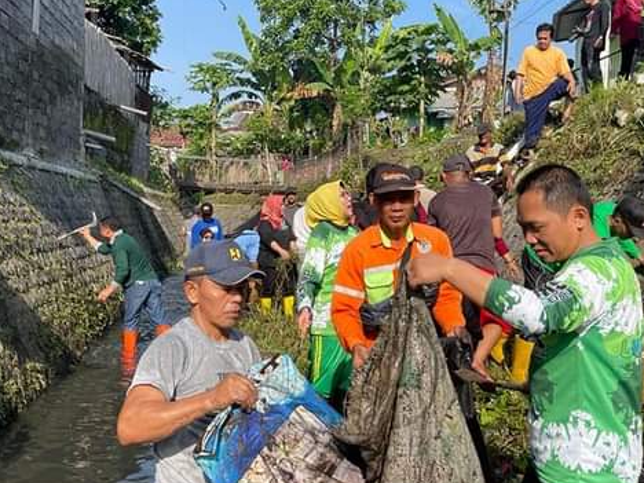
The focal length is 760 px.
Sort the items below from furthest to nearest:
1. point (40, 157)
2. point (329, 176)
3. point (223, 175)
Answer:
point (223, 175)
point (329, 176)
point (40, 157)

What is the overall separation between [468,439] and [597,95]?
8.69 metres

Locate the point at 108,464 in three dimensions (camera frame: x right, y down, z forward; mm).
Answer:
(-1733, 1804, 6136)

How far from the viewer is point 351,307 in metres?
3.81

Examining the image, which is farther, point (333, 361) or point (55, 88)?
point (55, 88)

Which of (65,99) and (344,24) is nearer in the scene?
(65,99)

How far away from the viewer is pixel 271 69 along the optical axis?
30570mm

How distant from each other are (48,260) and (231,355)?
8.27 meters

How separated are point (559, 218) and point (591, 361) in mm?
497

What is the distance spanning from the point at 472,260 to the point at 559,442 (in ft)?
9.93

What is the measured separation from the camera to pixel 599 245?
262cm

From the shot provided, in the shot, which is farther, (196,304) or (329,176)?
(329,176)

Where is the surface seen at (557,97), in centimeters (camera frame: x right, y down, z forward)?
(350, -215, 1126)

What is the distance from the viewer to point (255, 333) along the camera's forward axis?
347 inches

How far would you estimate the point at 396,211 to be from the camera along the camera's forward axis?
3660mm

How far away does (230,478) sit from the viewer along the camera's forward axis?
260 centimetres

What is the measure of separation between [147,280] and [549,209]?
7.50 meters

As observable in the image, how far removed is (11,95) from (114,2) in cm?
2288

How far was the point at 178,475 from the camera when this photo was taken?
271 centimetres

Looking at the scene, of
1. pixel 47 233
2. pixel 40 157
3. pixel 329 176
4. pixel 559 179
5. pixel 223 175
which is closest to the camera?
pixel 559 179

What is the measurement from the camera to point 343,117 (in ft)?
92.0

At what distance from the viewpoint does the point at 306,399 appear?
9.09 ft

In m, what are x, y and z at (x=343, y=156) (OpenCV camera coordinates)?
(0.74, -2.98, 26.42)
